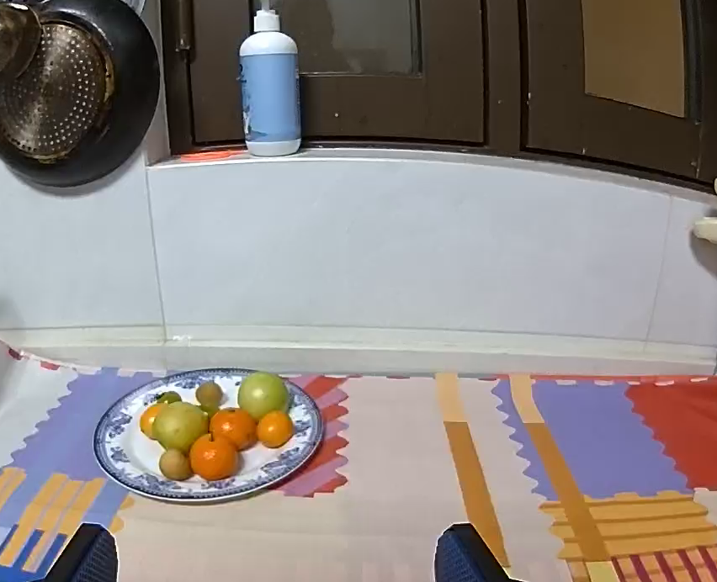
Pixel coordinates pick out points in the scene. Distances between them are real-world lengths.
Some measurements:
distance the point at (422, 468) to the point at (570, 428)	18 centimetres
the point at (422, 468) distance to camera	43 centimetres
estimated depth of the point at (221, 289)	56 centimetres
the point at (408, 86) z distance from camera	56 centimetres
